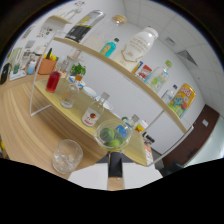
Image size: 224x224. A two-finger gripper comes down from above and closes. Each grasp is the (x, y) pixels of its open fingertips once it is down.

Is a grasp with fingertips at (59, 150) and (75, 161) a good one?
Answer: No

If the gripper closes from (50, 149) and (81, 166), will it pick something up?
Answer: Yes

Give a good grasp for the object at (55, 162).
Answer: [[53, 146], [82, 164]]

